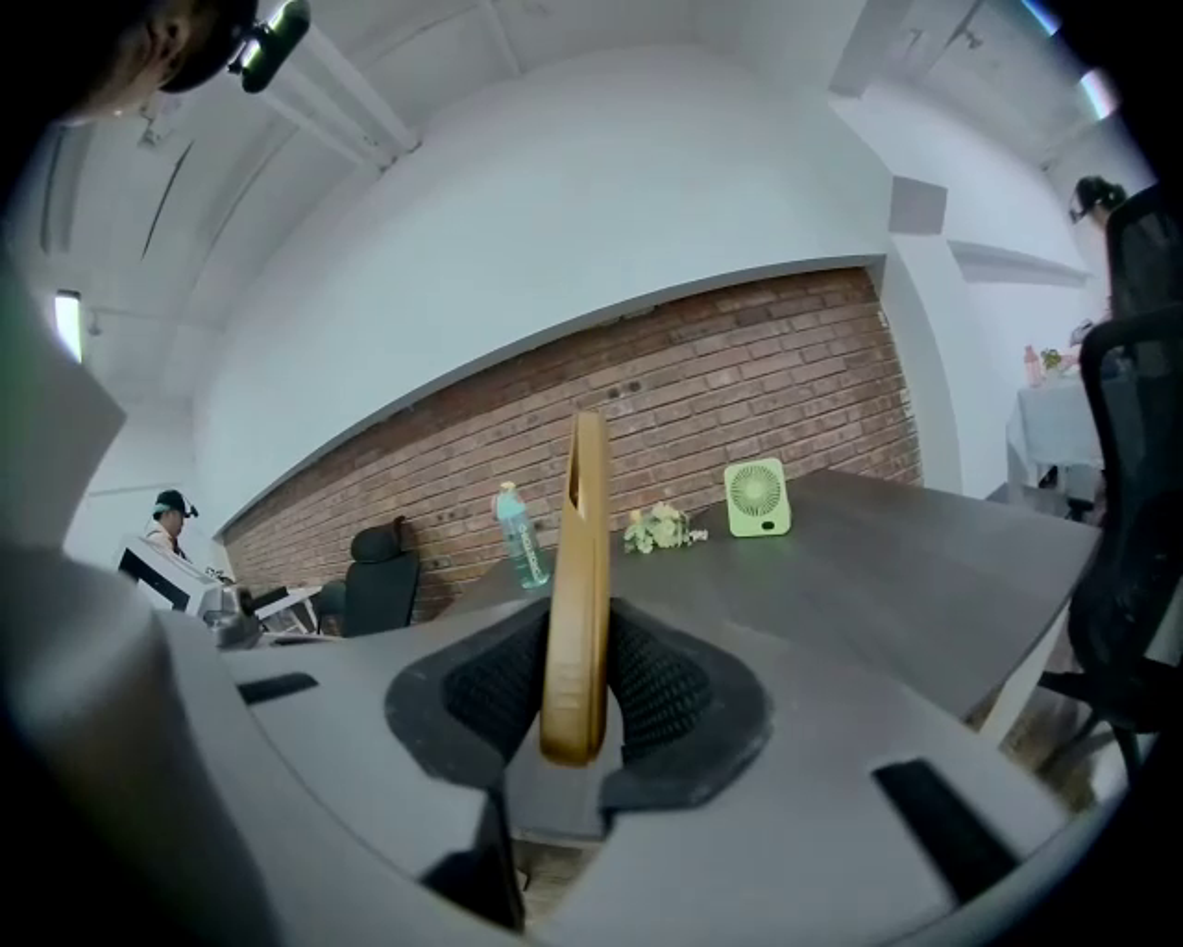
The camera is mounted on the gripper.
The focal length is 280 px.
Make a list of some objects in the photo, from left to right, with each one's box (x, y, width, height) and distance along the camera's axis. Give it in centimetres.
- black office chair: [342, 518, 78, 120], 88.5 cm
- clear plastic bottle: [494, 481, 55, 107], 66.7 cm
- white flower bunch: [625, 503, 83, 50], 66.8 cm
- green fan: [725, 459, 66, 77], 56.2 cm

